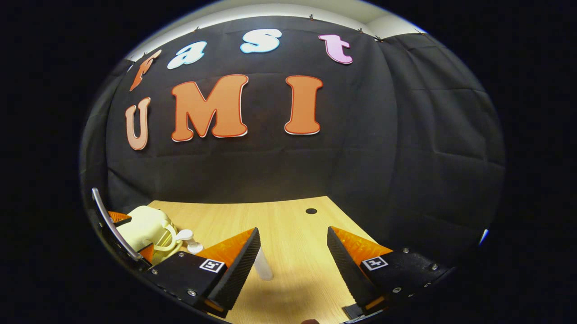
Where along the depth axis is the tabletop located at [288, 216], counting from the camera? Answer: ~578 mm
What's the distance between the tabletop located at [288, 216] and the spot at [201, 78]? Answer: ~761 mm
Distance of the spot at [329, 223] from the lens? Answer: ~511 mm
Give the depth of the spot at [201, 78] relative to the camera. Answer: ~404 mm
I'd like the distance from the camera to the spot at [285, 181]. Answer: ~671 mm
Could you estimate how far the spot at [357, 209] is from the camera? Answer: ~732 mm
